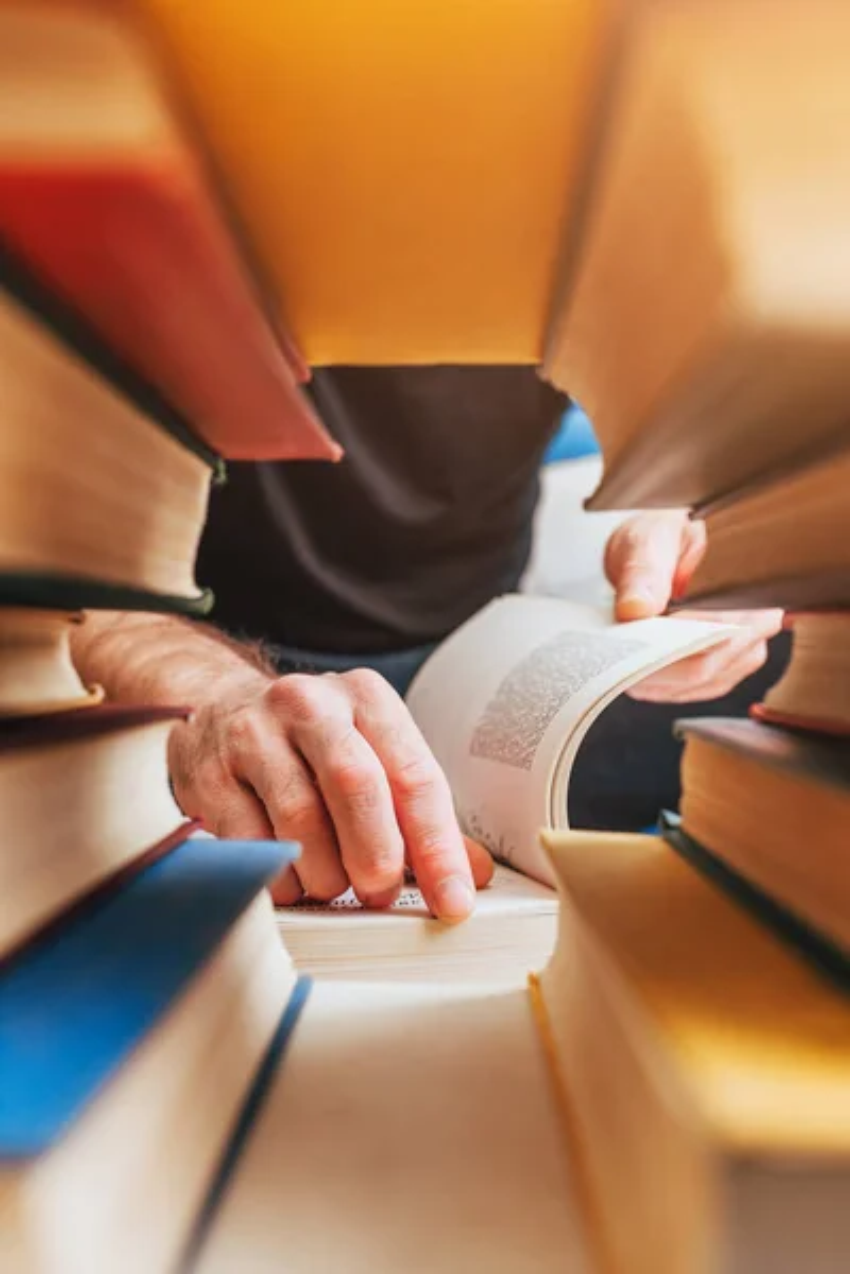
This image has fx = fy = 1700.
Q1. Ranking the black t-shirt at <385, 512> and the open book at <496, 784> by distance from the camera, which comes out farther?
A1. the black t-shirt

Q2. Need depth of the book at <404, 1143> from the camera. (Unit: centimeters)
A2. 48.6 cm

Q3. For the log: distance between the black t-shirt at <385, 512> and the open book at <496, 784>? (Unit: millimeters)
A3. 436 mm

